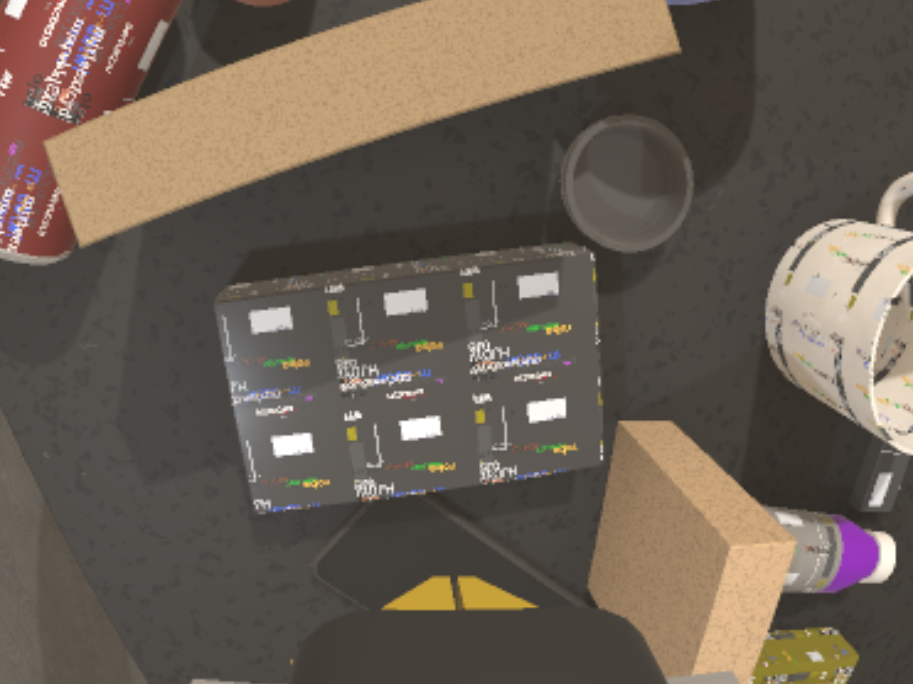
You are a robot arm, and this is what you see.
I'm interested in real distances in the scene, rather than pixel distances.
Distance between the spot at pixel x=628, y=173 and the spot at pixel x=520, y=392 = 11 cm
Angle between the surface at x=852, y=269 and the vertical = 0°
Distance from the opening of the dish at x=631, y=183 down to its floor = 2 cm
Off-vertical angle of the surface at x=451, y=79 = 90°
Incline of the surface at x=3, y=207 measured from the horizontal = 22°
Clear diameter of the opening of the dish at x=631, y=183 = 5 cm
